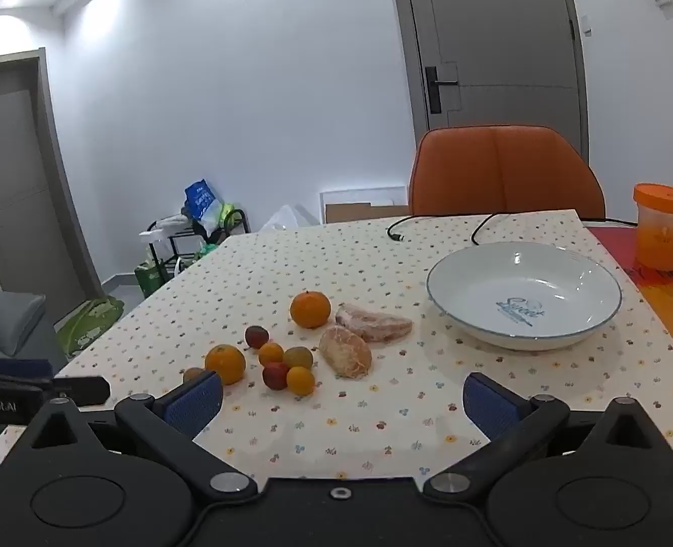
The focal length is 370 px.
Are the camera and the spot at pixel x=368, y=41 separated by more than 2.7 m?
no

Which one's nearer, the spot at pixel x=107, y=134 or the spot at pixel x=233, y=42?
spot at pixel x=233, y=42

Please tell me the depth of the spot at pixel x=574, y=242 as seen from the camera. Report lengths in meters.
0.50

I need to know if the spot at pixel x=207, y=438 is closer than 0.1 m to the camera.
no

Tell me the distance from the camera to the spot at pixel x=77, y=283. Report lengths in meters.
2.40

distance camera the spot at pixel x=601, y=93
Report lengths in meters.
1.21

